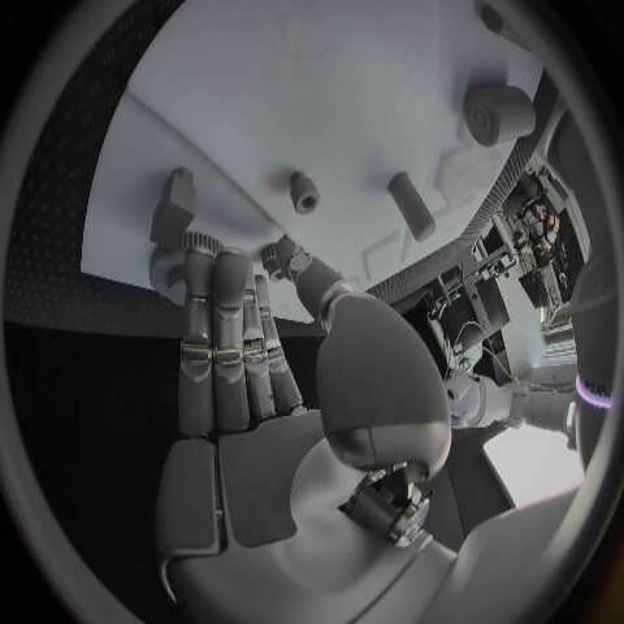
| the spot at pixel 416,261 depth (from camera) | 0.326 metres |
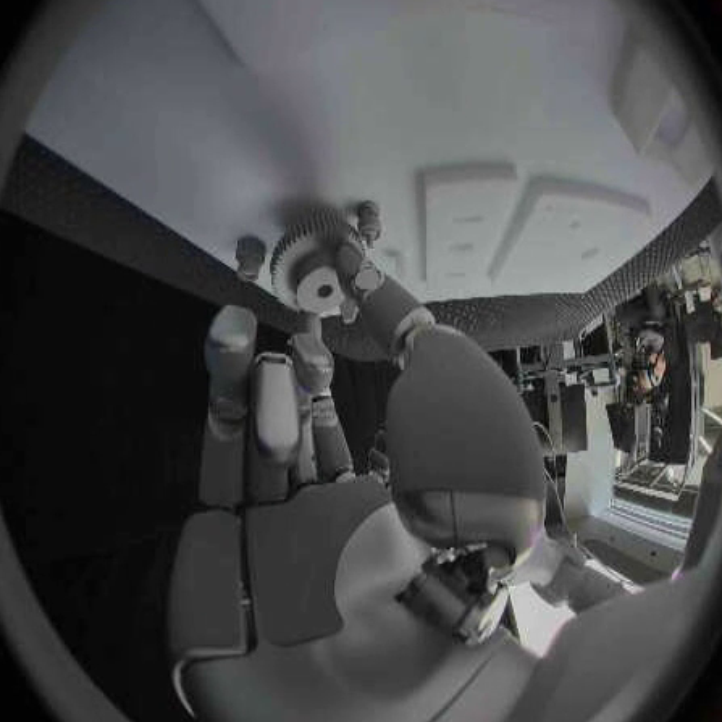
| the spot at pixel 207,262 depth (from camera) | 0.157 metres |
